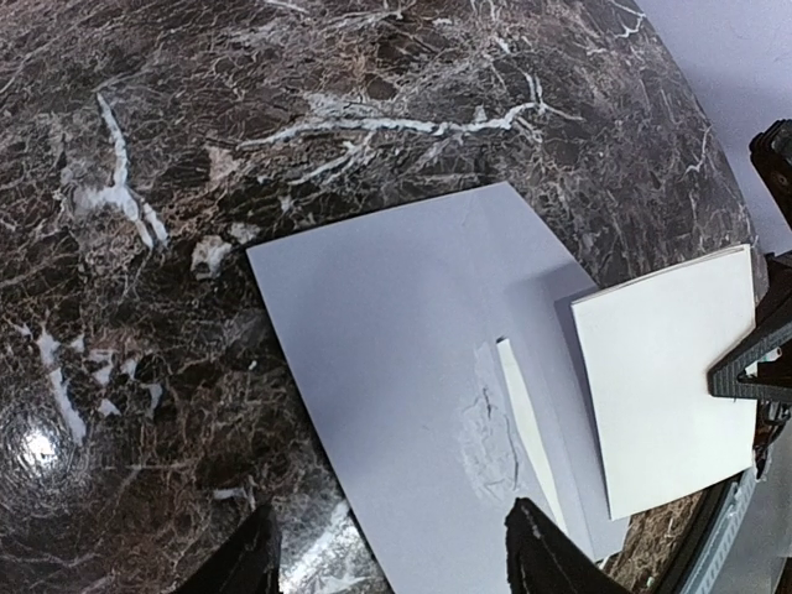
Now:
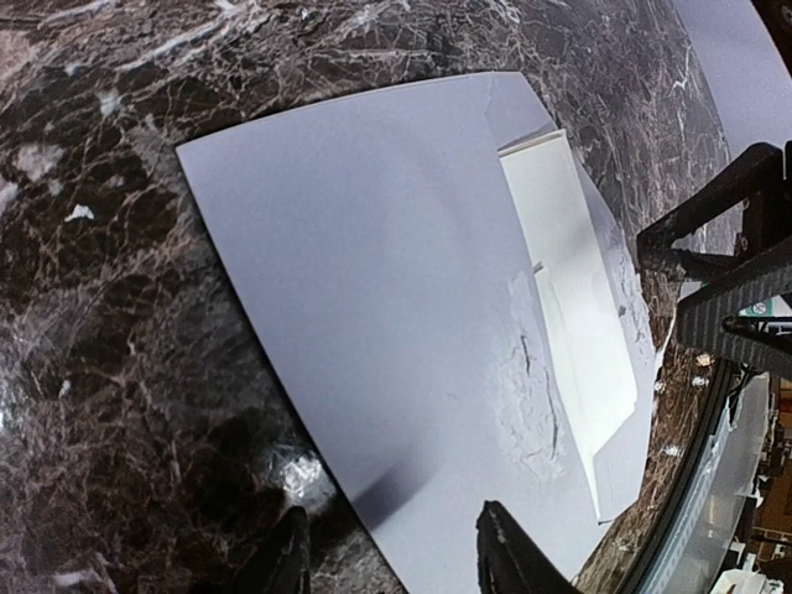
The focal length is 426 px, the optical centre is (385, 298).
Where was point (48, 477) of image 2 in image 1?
[230, 419]
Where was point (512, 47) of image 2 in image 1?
[536, 163]
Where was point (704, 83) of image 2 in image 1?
[723, 161]
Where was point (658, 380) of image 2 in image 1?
hidden
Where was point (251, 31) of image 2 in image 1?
[366, 164]
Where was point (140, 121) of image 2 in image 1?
[305, 217]
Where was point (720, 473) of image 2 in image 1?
[749, 523]
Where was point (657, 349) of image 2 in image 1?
hidden
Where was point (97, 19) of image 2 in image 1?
[273, 149]
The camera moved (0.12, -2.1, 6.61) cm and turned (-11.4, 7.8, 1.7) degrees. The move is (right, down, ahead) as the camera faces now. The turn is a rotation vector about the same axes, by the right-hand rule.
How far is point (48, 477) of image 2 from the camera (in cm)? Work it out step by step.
In image 1: (230, 419)
Lens distortion: too large to triangulate
Depth by eye ~ 6.4 cm
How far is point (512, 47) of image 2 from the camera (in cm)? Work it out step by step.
In image 1: (536, 163)
Lens distortion: too large to triangulate
Depth by eye ~ 14.5 cm
